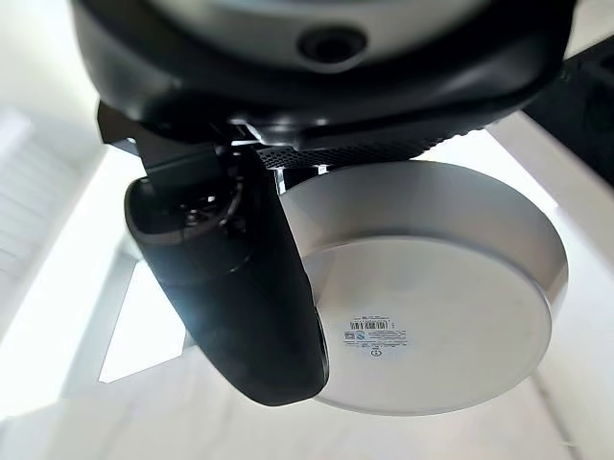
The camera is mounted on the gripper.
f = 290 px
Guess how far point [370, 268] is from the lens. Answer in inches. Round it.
About 5 inches from the camera.
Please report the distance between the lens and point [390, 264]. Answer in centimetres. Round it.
I'd estimate 12 centimetres.
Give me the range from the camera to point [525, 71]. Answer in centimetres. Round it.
Roughly 4 centimetres from the viewpoint.
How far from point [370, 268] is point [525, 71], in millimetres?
I'd say 92 millimetres.
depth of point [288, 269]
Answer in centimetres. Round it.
Roughly 7 centimetres.
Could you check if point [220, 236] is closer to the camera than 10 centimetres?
Yes
